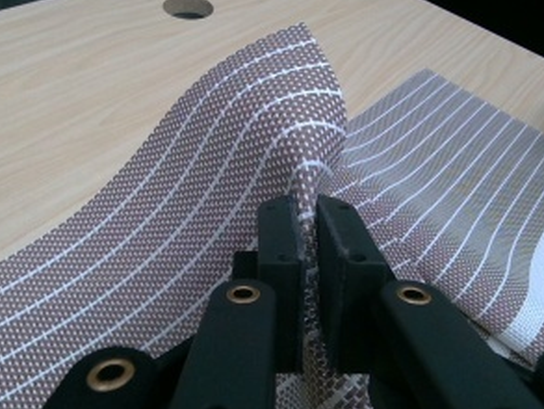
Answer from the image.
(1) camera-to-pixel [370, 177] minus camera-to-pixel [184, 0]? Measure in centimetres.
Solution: -14.1
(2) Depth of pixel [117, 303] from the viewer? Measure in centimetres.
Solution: 19.1
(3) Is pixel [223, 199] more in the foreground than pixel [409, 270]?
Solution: Yes
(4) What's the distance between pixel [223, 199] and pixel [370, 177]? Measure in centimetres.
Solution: 14.0
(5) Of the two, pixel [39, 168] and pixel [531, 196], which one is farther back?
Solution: pixel [531, 196]
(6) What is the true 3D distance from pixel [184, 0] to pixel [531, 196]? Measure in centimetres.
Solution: 36.9
